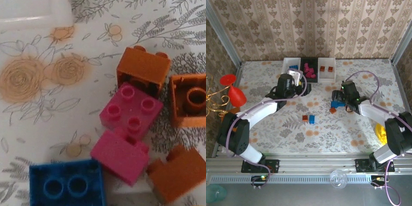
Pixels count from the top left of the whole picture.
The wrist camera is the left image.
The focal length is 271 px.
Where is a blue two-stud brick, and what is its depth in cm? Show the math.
Location: (67, 186)
Opposite edges: (29, 188), (103, 185)
Size in the image = √((103 − 29)² + (188 − 185)²) = 74 px
Actual size ≈ 4.8 cm
Distance from the camera = focal length × actual size ÷ size in the image = 271 × 4.8 ÷ 74 = 17.6 cm
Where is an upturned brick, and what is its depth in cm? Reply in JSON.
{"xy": [197, 99], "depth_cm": 18.3}
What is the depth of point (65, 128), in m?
0.209
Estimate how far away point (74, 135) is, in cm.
20.5
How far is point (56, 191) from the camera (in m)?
0.177
